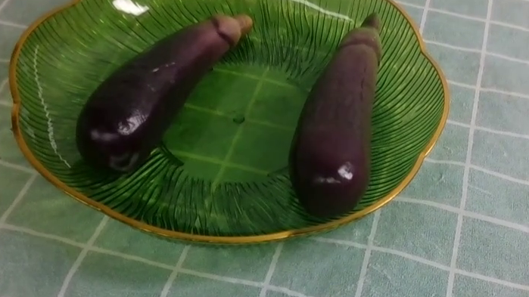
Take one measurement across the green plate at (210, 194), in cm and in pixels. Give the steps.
True size ≈ 24.6 cm
Edges: (13, 116), (445, 81)
Size in the image = √((445 − 13)² + (116 − 81)²) = 433 px
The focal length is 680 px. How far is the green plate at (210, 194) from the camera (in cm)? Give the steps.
Distance = focal length × true size / size in the image = 680 × 24.6 / 433 = 38.6 cm
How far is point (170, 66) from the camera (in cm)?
40.1
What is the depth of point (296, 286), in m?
0.360
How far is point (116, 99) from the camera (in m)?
0.374
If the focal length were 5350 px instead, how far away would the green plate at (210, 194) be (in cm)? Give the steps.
Distance = focal length × true size / size in the image = 5350 × 24.6 / 433 = 303.9 cm
